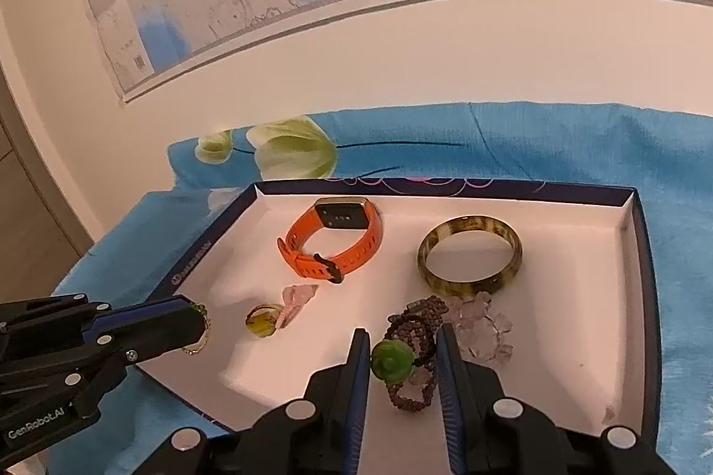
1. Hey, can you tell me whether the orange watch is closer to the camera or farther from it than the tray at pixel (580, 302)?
farther
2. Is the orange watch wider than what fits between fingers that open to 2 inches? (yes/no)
yes
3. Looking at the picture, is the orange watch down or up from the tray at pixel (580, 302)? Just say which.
up
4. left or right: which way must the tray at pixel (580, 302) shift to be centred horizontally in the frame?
left
